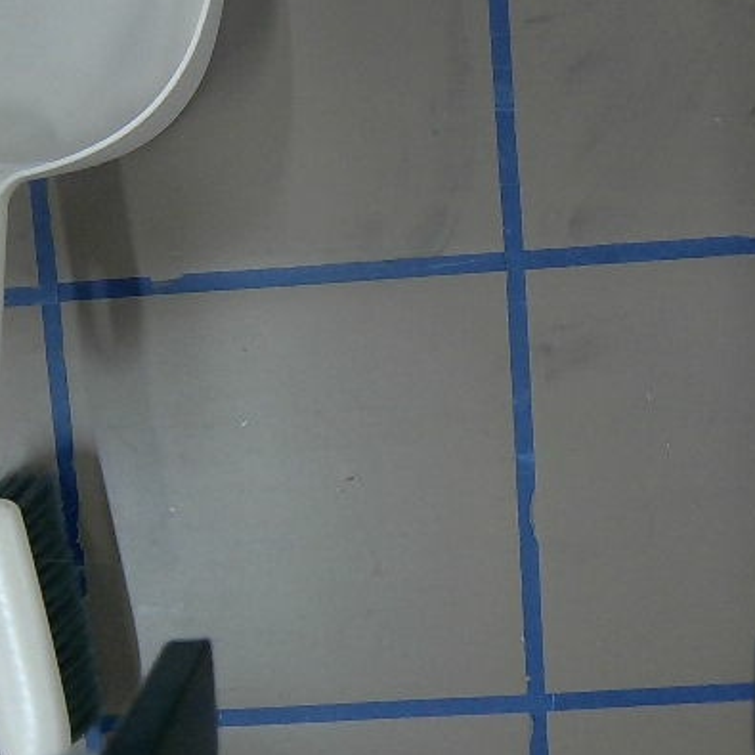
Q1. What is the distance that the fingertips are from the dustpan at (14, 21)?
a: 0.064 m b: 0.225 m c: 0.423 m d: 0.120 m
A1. c

